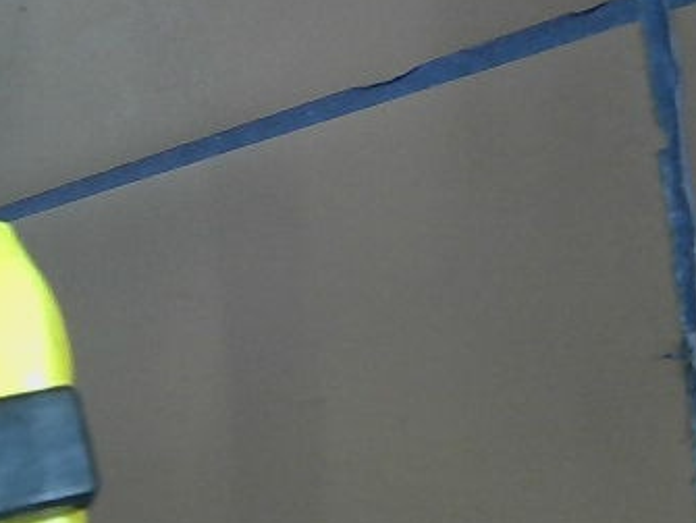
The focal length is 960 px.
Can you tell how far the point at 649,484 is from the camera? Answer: Approx. 29.8 centimeters
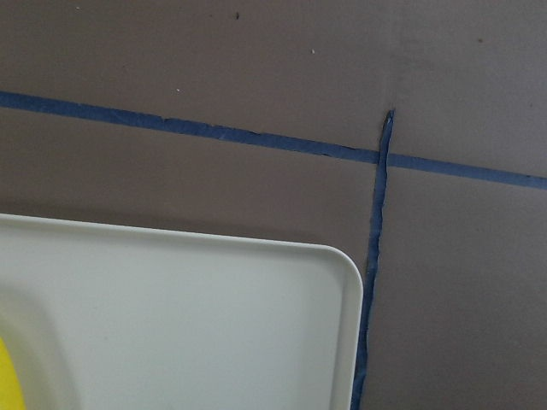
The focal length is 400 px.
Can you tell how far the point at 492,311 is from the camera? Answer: Approx. 33.2 centimeters
